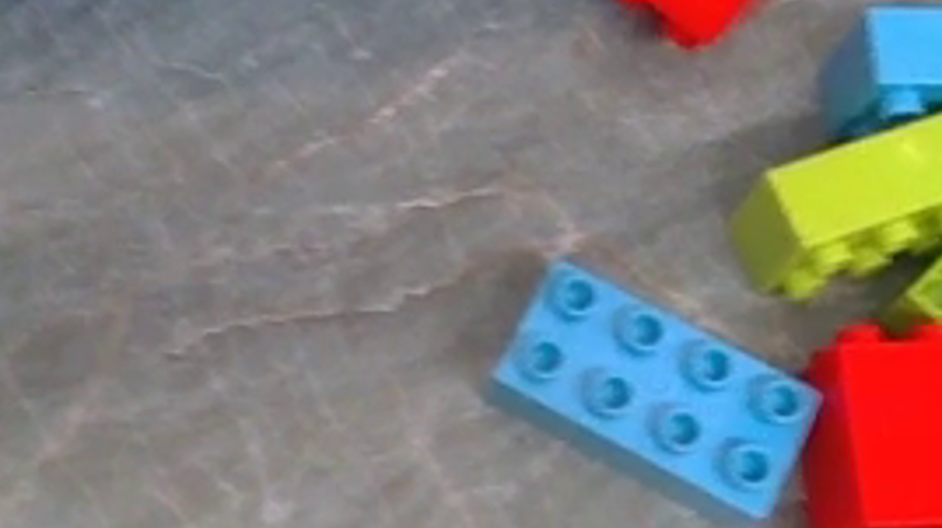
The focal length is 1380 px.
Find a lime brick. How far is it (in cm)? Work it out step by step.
Position in the image: (884, 197)
Edge pixels: (876, 135), (917, 250)
Apparent size = √((917 - 876)² + (250 - 135)²) = 122 px
Actual size ≈ 2.7 cm
Distance = focal length · actual size / apparent size = 1380 · 2.7 / 122 = 30.5 cm
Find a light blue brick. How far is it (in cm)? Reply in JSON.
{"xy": [905, 64], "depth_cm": 30.6}
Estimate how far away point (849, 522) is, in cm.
28.1
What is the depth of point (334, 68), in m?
0.34
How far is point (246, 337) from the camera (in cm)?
31.8
